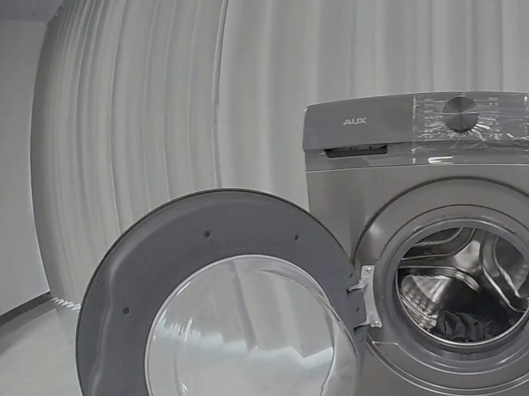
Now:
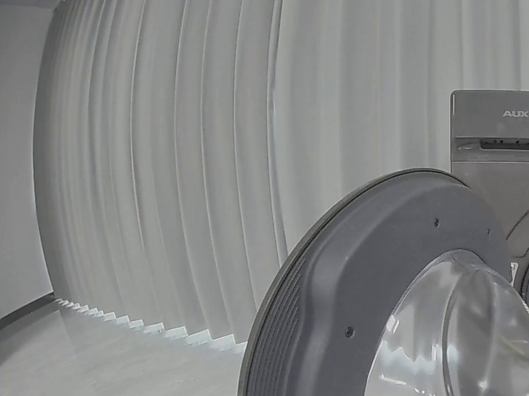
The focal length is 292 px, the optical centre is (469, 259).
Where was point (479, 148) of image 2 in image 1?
[326, 158]
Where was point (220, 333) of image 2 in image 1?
[185, 330]
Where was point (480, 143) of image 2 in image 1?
[326, 153]
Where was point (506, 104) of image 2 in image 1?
[347, 113]
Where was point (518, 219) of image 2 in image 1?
[367, 224]
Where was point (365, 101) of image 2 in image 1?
[289, 114]
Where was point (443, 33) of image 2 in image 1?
[362, 43]
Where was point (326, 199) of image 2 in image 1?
hidden
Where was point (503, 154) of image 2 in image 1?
[347, 162]
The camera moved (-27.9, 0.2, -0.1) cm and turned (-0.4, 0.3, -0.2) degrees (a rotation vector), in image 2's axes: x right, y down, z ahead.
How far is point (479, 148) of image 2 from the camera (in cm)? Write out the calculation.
In image 1: (326, 158)
Lens distortion: too large to triangulate
Depth by eye ≈ 48.3 cm
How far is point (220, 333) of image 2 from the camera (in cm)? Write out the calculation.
In image 1: (185, 330)
Lens distortion: too large to triangulate
Depth by eye ≈ 108.6 cm
